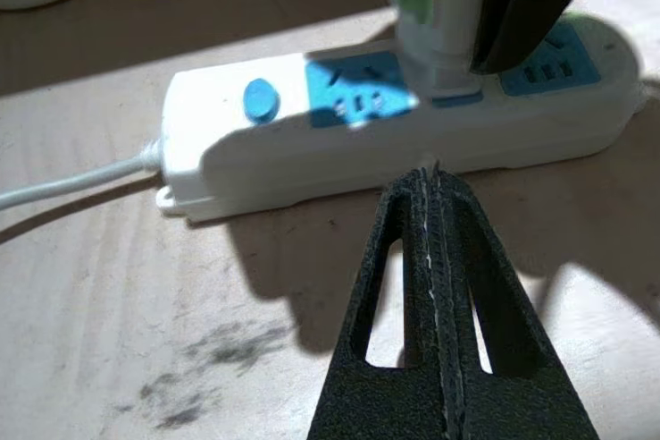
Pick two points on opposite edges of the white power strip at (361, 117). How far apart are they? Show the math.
Actual size ≈ 15.6 cm
Edges: (161, 151), (638, 71)
Size in the image = √((638 − 161)² + (151 − 71)²) = 484 px
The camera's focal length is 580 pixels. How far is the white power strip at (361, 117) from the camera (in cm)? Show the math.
Distance from the camera = focal length × actual size / size in the image = 580 × 15.6 / 484 = 18.7 cm
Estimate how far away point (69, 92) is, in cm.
25.7
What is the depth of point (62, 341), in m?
0.187
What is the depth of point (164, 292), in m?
0.194
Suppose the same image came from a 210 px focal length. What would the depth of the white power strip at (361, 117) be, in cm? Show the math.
Distance from the camera = focal length × actual size / size in the image = 210 × 15.6 / 484 = 6.8 cm
